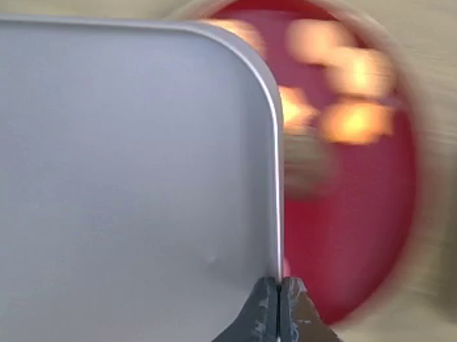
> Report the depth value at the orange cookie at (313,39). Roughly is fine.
47 cm, roughly.
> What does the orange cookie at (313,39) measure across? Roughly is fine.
4 cm or so.
